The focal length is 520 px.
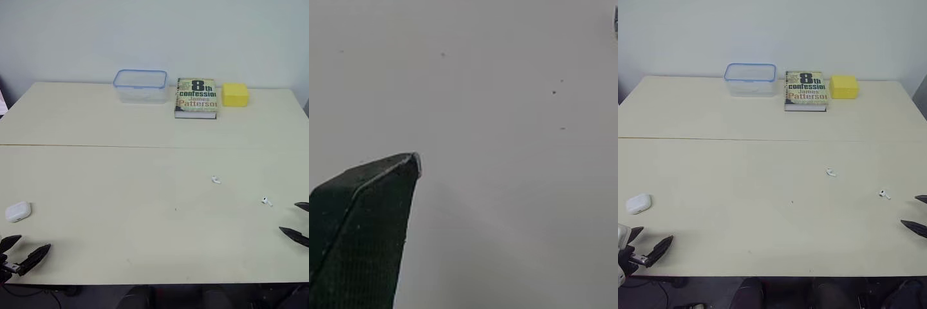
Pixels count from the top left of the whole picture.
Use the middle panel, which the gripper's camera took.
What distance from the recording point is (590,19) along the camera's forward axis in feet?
0.527

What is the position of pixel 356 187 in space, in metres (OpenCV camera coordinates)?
(-0.015, 0.005, 0.080)

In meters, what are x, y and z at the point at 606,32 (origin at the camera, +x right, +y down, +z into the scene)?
(0.045, -0.039, 0.158)

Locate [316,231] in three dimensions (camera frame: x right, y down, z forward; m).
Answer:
(-0.018, 0.010, 0.072)

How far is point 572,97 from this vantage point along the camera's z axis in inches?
5.91

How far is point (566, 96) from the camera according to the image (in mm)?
151

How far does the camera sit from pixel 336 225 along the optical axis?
2.83 inches

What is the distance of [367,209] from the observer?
0.081 meters

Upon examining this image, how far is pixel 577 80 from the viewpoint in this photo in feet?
0.500

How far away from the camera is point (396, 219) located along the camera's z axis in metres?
0.094

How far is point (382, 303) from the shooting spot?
0.087 m

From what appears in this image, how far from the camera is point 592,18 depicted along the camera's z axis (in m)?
0.161
